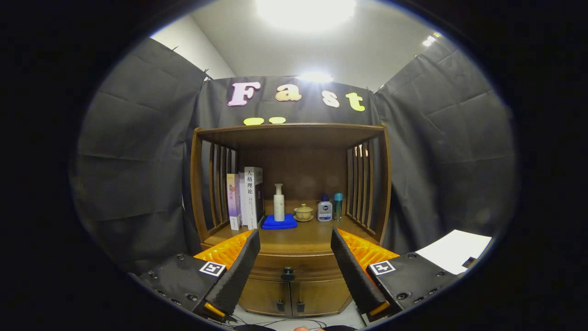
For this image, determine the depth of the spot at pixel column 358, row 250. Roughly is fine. Somewhere near 10cm.
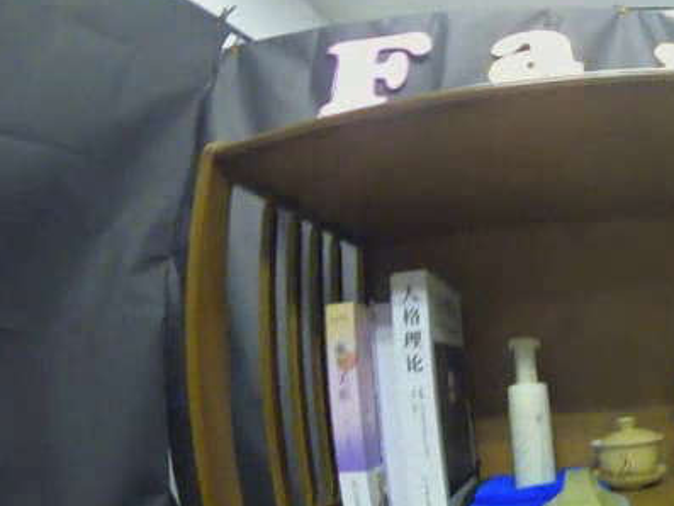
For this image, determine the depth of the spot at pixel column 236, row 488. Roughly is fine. Somewhere near 41cm.
